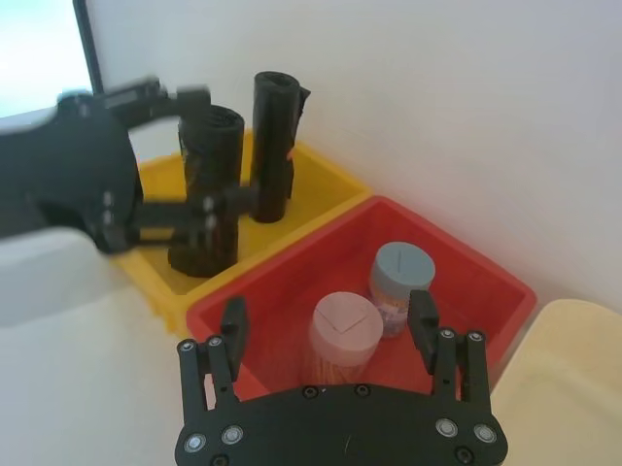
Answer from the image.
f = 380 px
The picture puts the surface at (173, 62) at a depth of 60 cm.
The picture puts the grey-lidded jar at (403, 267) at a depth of 31 cm.
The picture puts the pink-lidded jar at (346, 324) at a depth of 26 cm.
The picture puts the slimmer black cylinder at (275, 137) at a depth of 37 cm.
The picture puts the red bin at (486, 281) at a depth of 34 cm.
